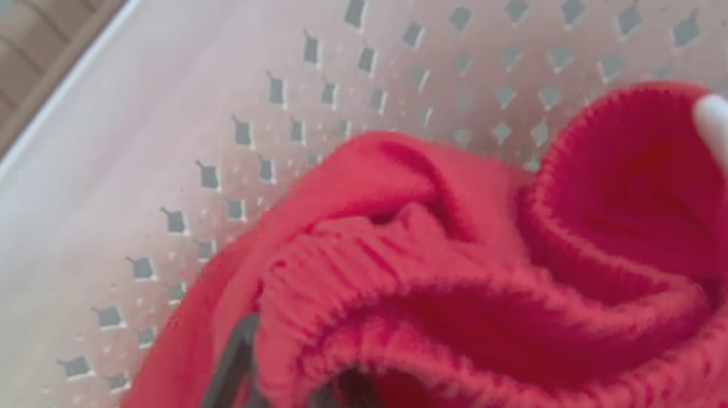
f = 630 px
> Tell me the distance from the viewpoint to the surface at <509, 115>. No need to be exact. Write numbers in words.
One hundred sixty-six millimetres
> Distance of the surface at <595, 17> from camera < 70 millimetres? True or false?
False
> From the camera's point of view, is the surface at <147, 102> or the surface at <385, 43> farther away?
The surface at <385, 43>
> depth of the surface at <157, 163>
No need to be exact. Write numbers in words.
One hundred thirty-two millimetres
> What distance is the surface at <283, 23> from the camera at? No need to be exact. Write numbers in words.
One hundred thirty-seven millimetres
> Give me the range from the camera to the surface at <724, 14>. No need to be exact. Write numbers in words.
One hundred twenty-three millimetres
